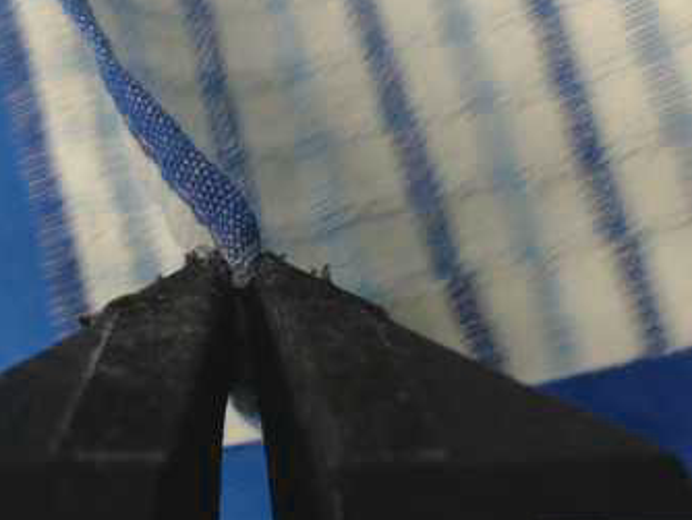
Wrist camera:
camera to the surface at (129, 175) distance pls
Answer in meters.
0.215 meters.

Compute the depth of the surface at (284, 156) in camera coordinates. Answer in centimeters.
21.6 centimeters.

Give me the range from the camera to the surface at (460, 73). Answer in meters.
0.214 meters.

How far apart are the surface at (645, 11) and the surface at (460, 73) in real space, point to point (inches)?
1.2 inches.

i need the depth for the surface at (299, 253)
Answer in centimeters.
21.5 centimeters.

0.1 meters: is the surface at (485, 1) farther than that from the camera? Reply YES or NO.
YES.

